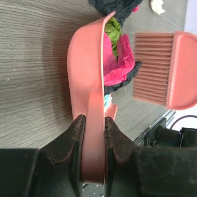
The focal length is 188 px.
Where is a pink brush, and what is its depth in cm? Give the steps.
Location: (176, 70)
Opposite edges: (182, 109), (185, 32)
Span in the image = sqrt((185 - 182)**2 + (109 - 32)**2) = 77 px
Real span ~ 11.4 cm
Depth = focal length * real span / span in the image = 188 * 11.4 / 77 = 27.8 cm
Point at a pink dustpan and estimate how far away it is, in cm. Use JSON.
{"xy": [85, 79], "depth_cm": 15.7}
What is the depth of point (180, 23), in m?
0.65
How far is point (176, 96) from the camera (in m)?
0.29
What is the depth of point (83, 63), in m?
0.15
